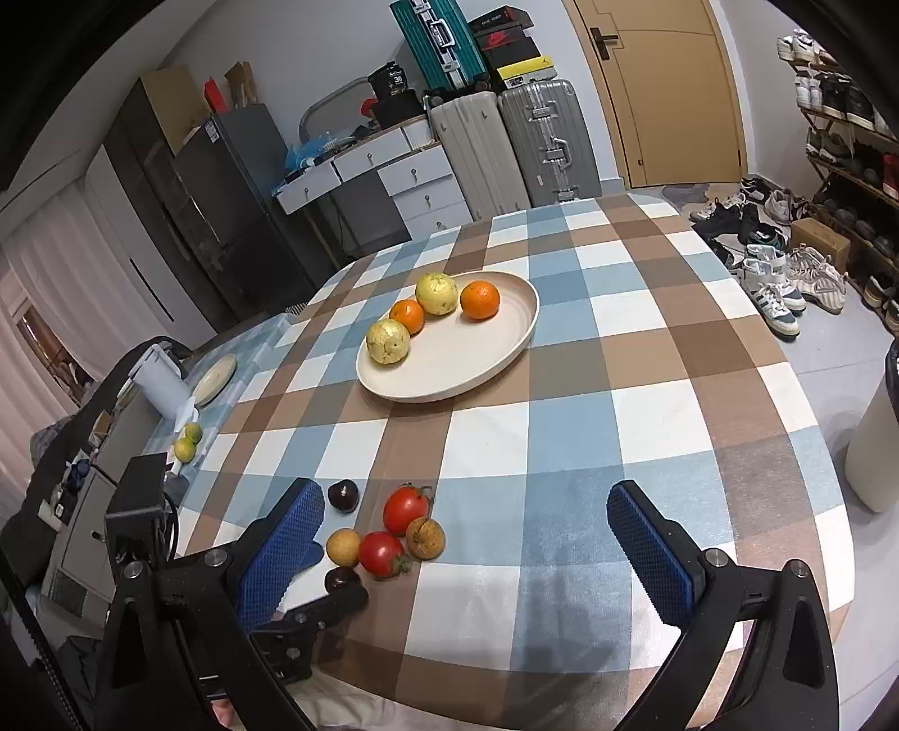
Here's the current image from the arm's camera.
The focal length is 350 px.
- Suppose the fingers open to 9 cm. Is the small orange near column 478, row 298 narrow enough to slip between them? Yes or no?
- yes
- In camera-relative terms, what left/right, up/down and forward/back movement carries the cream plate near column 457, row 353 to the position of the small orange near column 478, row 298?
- right: 2.3 cm, up: 6.2 cm and forward: 0.6 cm
